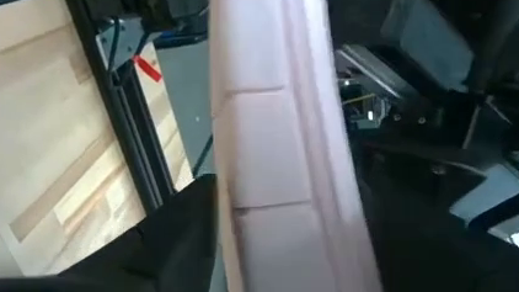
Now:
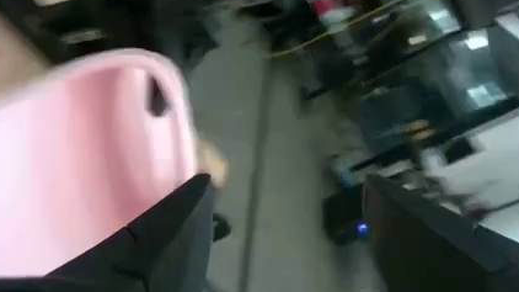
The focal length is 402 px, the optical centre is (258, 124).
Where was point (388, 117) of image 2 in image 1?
hidden
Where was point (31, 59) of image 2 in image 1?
[56, 1]
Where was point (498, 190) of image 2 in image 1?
hidden
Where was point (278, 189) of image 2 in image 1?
hidden
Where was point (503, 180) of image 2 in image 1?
hidden
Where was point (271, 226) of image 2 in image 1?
hidden
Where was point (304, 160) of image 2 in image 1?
hidden
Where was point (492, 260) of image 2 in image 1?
on the gripper
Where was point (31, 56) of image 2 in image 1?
out of view
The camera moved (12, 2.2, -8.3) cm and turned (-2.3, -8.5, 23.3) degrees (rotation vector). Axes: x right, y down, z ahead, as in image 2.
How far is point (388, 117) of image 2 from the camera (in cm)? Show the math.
In image 1: hidden, so can't triangulate
Depth ≈ 465.2 cm
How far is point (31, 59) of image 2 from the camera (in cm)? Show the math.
In image 1: (56, 1)
Lens distortion: small
Without the rotation = (56, 1) rotated by (2.3, 8.5, -23.3) degrees = (91, 66)
Disparity in x = 91 − 31 = 60 px
Pixels from centre = 91 − 258 = -167 px
Depth = (focal length × move right − pixels from centre × move ahead) / disparity = (402 × 12 − (-167) × (-8.3)) / 60 = (4824 − 1386.1) / 60 = 3437.9 / 60 = 57.3 cm
